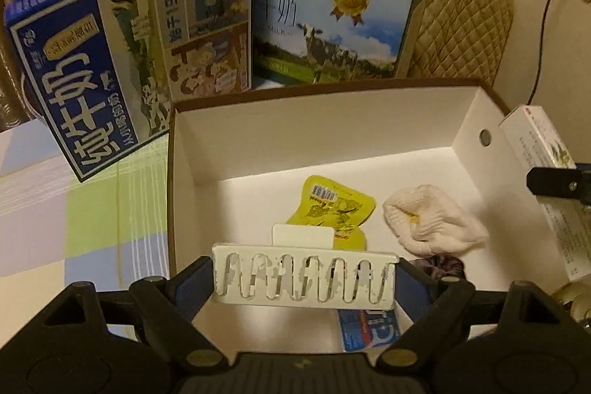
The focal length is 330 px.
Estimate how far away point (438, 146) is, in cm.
42.5
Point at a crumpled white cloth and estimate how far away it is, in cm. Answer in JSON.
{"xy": [432, 224], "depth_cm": 30.0}
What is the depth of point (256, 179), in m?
0.377
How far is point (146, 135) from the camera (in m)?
0.393
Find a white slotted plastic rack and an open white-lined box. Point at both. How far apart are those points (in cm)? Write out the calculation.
White slotted plastic rack: pixel (303, 281), depth ≈ 13.9 cm
Open white-lined box: pixel (324, 130), depth ≈ 35.2 cm
Difference across the image ≈ 9.9 cm
Depth difference = 35.2 − 13.9 = 21.3 cm
Total distance = √(difference across the image² + depth difference²) = √(9.9² + 21.3²) = 23.5 cm
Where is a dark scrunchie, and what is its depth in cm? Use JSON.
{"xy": [441, 267], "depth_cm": 28.7}
